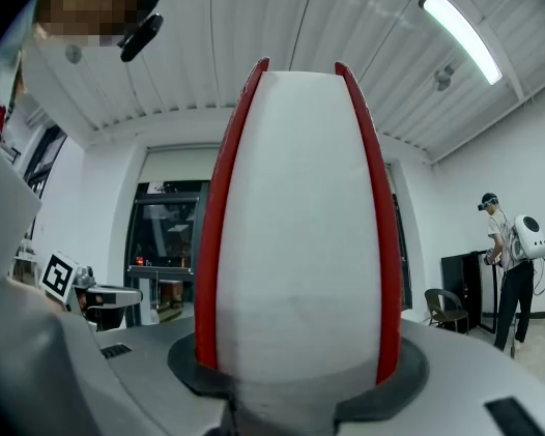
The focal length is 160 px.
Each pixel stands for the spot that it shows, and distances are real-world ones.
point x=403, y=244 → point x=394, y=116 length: 1.91 m.
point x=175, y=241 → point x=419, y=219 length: 3.18 m.
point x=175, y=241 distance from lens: 1.67 m.
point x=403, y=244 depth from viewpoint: 1.83 m.
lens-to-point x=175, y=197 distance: 1.76 m.
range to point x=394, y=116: 1.61 m.
